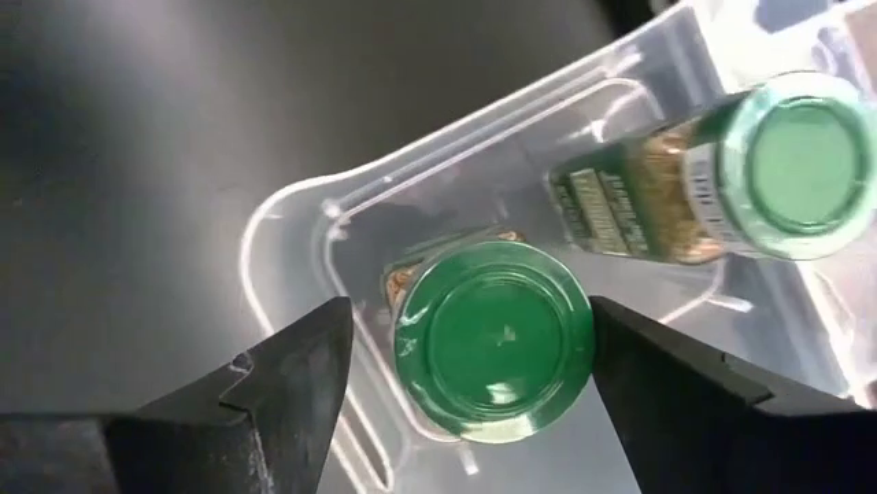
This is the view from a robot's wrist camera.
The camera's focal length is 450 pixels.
the green-lidded jar at pixel (744, 180) separation from fingertips (cm): 6.9
